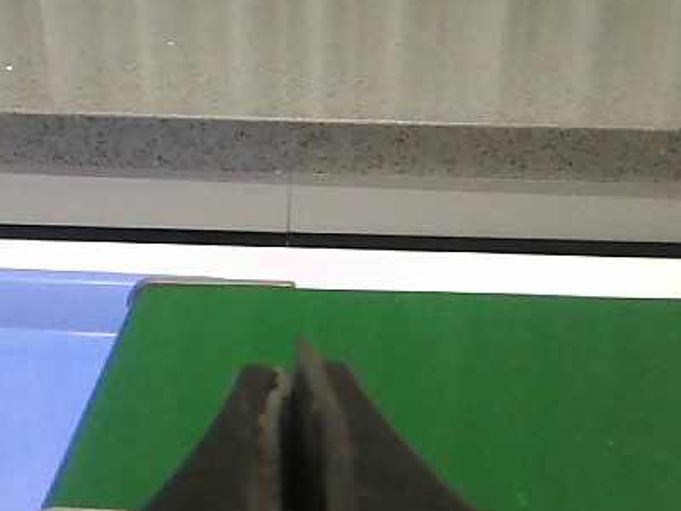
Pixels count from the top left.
The spot at (171, 162) — depth?
[A] 90.1 centimetres
[B] 57.1 centimetres
[C] 22.9 centimetres
[D] 36.1 centimetres
B
How far away does the spot at (251, 184) sit from the point where this was shot?
[A] 58.7 centimetres
[B] 209.2 centimetres
[C] 395.1 centimetres
[D] 110.8 centimetres
A
Which is farther away in this picture, the spot at (7, 363) or the spot at (177, 426)?
[A] the spot at (7, 363)
[B] the spot at (177, 426)
A
